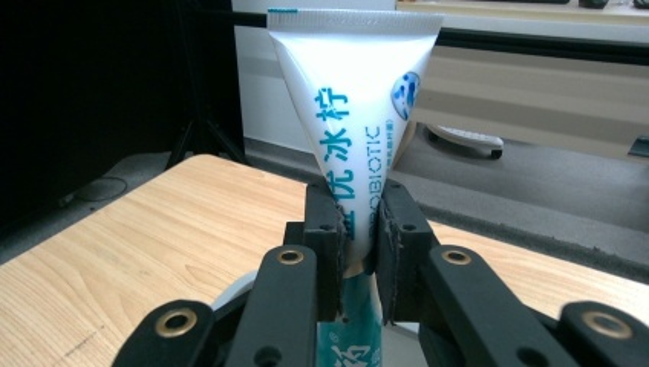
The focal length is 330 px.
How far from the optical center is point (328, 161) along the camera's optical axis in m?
0.088

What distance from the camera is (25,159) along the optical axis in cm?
114.4

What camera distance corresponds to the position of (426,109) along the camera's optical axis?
1322mm

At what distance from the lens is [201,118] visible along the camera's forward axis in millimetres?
1381

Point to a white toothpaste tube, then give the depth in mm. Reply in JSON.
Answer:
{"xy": [352, 92], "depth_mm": 83}

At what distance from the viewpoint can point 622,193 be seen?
1526 millimetres

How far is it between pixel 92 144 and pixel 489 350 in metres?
1.607

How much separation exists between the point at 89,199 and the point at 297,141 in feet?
3.123

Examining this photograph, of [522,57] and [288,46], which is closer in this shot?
[288,46]

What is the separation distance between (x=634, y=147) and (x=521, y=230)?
1.461ft

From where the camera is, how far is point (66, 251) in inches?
13.44

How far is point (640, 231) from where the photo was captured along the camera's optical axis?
4.280ft

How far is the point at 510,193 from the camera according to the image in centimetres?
152.1

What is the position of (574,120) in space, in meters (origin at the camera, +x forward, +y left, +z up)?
(1.104, -0.839, 0.212)

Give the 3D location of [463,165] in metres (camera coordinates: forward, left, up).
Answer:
(1.719, -0.720, 0.090)

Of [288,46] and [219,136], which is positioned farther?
[219,136]

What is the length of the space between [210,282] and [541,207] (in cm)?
153.7

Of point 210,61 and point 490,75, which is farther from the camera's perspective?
point 210,61
